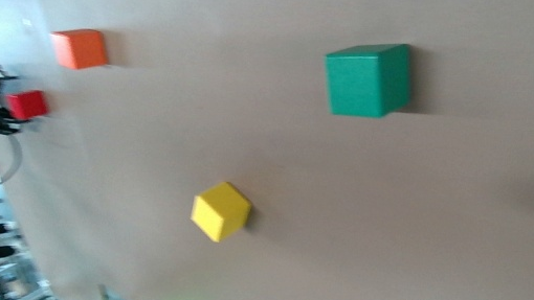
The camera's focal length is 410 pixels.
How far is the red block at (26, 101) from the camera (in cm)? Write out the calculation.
True span: about 5.1 cm
Opposite edges: (24, 92), (30, 117)
Span in pixels = sqrt((30 - 24)^2 + (117 - 92)^2) = 26 px
Distance from the camera = focal length * true span / span in pixels = 410 * 5.1 / 26 = 80.4 cm
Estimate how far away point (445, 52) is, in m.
0.31
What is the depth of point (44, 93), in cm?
82.0
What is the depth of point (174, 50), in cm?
50.9
